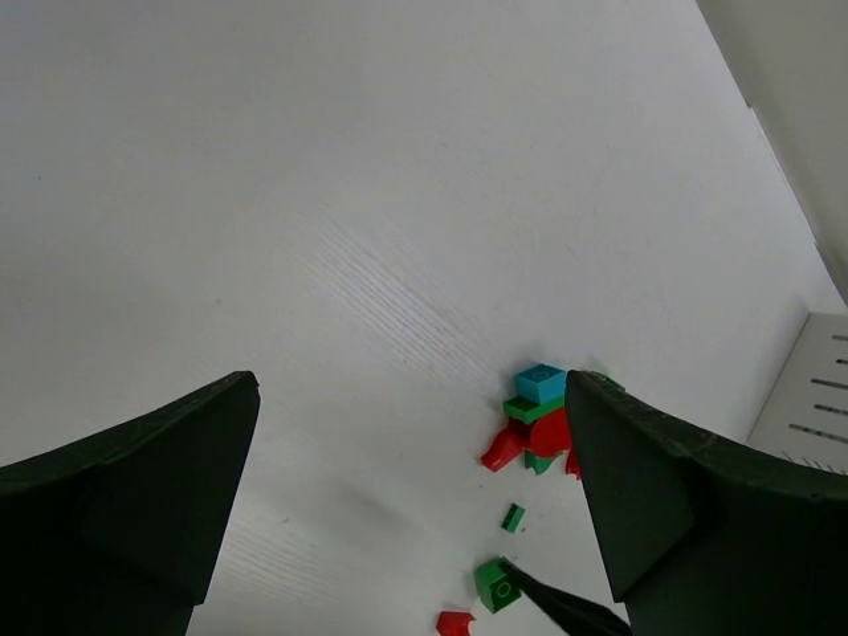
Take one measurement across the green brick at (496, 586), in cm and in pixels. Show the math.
True size ≈ 3.9 cm
Endpoints: (486, 564), (506, 606)
Size in pixels = √((506 − 486)² + (606 − 564)²) = 47 px
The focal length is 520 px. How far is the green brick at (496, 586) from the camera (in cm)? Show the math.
Distance from the camera = focal length × true size ÷ size in pixels = 520 × 3.9 ÷ 47 = 43.1 cm
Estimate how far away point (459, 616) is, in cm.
44.2
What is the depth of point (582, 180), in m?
0.448
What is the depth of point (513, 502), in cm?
46.1
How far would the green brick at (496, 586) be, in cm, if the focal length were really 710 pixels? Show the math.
Distance from the camera = focal length × true size ÷ size in pixels = 710 × 3.9 ÷ 47 = 58.9 cm
